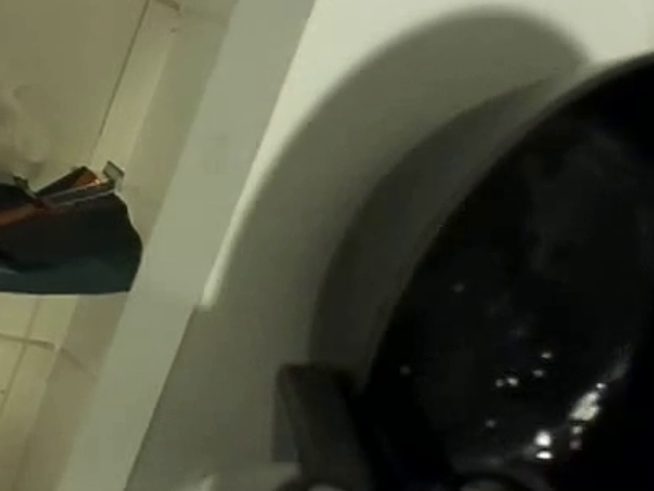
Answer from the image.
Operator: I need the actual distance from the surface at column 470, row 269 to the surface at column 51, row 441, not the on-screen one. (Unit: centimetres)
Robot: about 60.6 centimetres
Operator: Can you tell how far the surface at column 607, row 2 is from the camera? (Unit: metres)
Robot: about 0.244 metres
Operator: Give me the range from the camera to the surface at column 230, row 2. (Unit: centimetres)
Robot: about 73.6 centimetres
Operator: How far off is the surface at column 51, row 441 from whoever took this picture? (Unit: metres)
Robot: about 0.760 metres
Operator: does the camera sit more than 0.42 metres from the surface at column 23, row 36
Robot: yes
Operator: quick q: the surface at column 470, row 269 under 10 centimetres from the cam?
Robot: no
